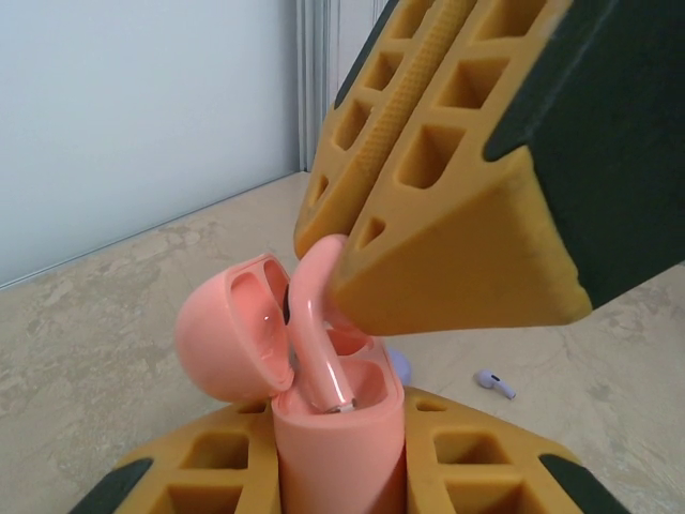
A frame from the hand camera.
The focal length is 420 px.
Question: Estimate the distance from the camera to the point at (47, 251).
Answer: About 23.4 inches.

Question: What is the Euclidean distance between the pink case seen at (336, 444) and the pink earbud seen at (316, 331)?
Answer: Roughly 0.7 inches in a straight line.

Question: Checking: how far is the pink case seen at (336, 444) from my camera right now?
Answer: Depth: 2.3 inches.

